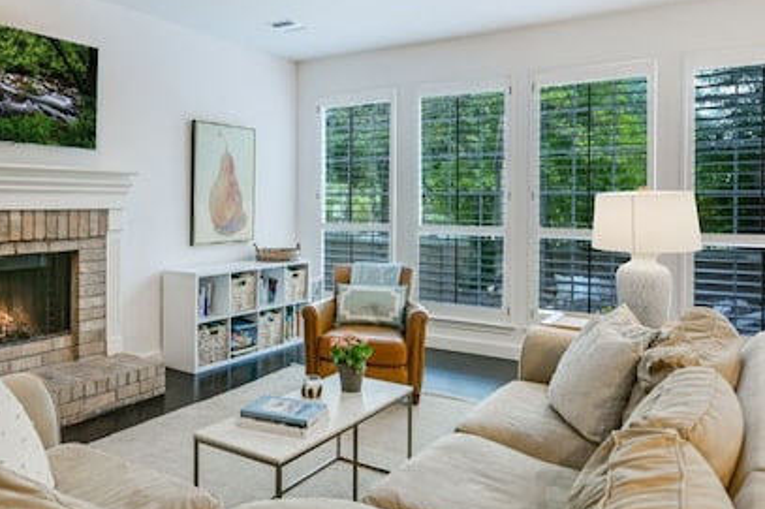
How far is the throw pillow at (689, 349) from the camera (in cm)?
204.1
